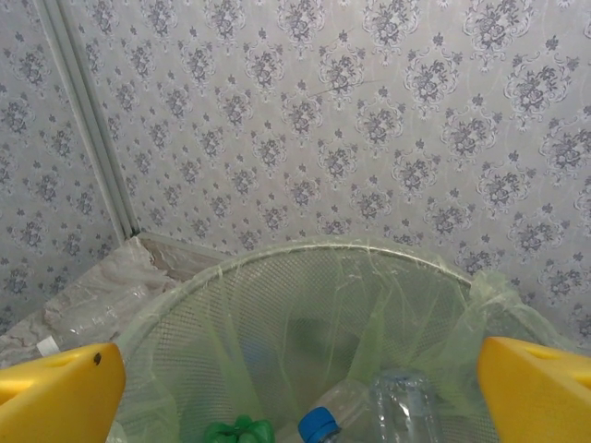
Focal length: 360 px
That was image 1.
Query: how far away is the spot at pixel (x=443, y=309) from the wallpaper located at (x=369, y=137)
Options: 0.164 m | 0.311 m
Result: 0.311 m
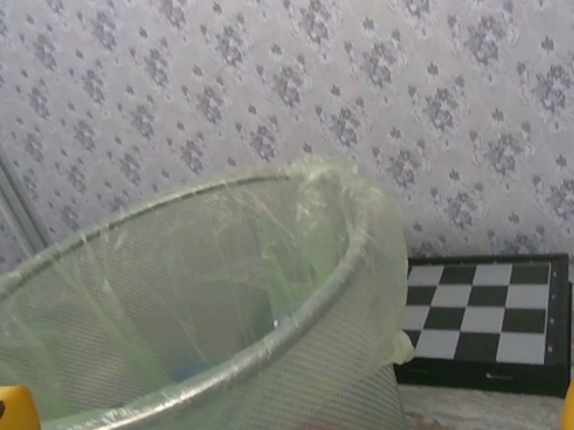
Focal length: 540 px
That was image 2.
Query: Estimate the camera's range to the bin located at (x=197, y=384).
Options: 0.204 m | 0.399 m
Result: 0.204 m
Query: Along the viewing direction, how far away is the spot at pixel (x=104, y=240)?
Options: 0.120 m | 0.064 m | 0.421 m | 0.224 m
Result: 0.421 m
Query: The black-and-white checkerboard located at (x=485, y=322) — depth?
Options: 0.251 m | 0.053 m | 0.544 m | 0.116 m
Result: 0.544 m
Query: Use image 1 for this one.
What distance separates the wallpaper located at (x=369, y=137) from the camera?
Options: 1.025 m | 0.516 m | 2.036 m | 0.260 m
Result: 0.516 m
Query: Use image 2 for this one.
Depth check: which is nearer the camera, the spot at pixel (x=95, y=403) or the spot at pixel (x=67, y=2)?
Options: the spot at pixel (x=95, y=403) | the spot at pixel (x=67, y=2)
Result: the spot at pixel (x=95, y=403)
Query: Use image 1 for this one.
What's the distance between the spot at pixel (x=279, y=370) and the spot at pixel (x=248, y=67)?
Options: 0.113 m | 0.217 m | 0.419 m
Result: 0.419 m
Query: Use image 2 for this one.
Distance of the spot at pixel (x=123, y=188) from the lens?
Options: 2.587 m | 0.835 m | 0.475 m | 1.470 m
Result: 0.835 m
